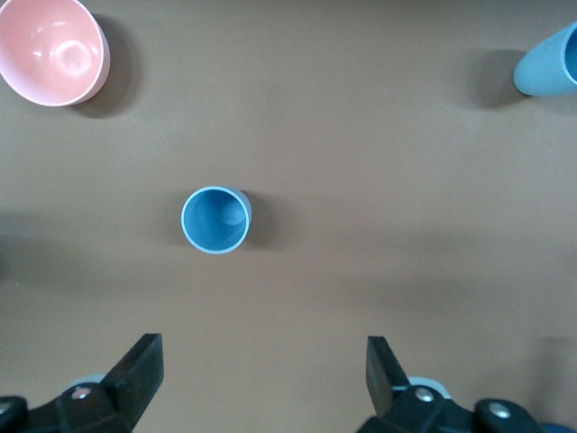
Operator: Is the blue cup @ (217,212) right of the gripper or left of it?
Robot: left
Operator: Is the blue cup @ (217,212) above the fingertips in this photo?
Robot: yes
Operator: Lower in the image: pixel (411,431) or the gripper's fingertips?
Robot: pixel (411,431)
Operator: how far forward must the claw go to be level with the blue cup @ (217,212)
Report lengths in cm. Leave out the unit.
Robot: 34.7
